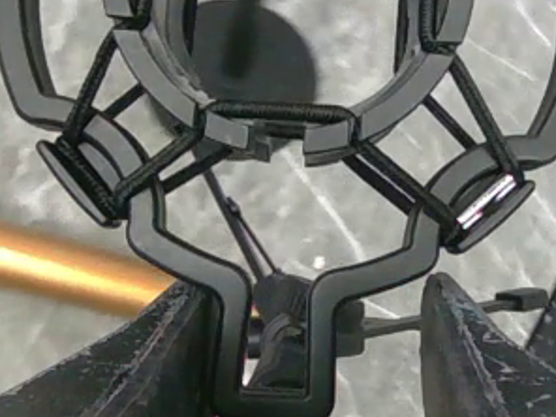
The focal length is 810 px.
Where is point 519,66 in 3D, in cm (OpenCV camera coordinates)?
(17.3, -10.1, 56.4)

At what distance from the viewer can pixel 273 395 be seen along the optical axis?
0.126 meters

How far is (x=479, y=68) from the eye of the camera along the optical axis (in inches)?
21.93

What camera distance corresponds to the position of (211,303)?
0.128 m

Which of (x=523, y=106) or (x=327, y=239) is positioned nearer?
(x=327, y=239)

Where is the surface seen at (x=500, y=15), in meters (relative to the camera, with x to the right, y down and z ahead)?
(0.163, -0.141, 0.576)

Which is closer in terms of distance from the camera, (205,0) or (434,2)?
(434,2)

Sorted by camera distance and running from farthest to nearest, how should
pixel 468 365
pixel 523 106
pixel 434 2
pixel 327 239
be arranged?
pixel 523 106, pixel 327 239, pixel 434 2, pixel 468 365

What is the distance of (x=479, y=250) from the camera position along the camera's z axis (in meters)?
0.508

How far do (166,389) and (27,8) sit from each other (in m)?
0.070

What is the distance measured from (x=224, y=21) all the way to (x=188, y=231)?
13.9 centimetres

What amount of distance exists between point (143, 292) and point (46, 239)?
5.8 cm

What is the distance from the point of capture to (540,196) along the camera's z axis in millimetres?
529

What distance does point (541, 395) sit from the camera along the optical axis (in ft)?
0.287

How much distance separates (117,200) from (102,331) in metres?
0.338

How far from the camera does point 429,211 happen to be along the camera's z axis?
0.427 ft

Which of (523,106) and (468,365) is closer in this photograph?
(468,365)

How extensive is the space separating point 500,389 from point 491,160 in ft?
0.160

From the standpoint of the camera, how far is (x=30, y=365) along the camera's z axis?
445 millimetres

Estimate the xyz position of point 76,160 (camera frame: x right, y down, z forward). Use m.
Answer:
(-0.032, -0.008, 0.132)

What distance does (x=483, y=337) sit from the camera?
0.349 feet

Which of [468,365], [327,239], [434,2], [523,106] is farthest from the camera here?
[523,106]

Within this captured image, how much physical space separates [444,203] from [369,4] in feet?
1.498
